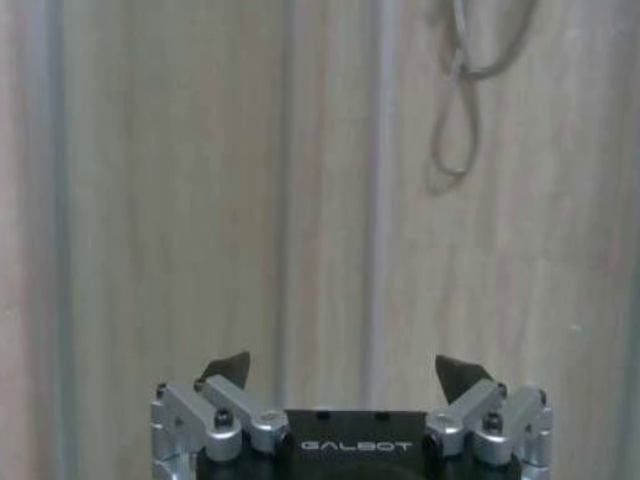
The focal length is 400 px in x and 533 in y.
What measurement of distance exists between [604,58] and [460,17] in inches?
13.53

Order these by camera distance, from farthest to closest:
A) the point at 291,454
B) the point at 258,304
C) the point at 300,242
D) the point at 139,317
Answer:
1. the point at 300,242
2. the point at 258,304
3. the point at 139,317
4. the point at 291,454

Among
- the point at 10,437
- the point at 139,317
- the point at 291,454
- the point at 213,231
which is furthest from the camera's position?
the point at 213,231

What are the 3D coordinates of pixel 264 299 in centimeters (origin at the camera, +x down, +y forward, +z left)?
(11.1, 101.4, 13.8)

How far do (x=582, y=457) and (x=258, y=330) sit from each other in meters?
0.842

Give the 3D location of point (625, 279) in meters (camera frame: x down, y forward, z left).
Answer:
(0.070, 0.931, -0.721)

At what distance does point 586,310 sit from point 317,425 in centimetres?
104.5

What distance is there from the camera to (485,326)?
1.066 metres

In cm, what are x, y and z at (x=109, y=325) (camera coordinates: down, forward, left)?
(10.1, 63.8, 33.3)

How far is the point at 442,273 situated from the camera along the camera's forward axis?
1.107 metres

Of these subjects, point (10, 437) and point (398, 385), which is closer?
point (10, 437)

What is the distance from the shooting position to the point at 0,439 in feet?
1.759

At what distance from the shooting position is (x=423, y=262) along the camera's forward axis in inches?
44.38

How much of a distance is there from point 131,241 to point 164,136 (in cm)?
14.1

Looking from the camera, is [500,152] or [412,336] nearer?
[500,152]

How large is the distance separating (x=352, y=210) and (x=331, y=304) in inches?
9.04

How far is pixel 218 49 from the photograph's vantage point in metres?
0.813

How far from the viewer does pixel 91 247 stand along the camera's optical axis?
0.594 m

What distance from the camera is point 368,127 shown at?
3.837 ft

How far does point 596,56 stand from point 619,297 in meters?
0.433

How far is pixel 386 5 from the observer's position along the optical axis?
112.5 centimetres

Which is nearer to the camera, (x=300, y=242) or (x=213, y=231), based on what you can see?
(x=213, y=231)

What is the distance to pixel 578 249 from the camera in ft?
3.169
